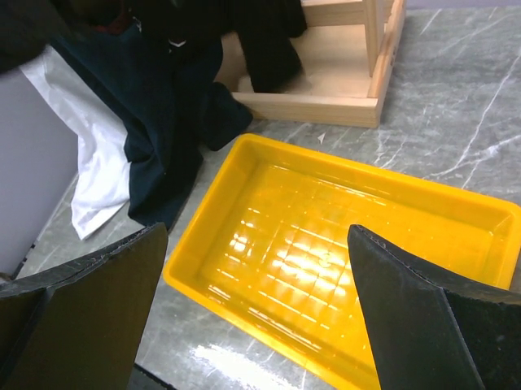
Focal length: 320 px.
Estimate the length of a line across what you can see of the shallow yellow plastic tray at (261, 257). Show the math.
Physical span ≈ 24.3 cm
Edges: (312, 371), (367, 166)
Span in pixels = √((367 − 312)² + (371 − 166)²) = 212 px
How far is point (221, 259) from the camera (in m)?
0.482
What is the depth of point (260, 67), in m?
0.535
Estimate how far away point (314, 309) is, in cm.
40.9
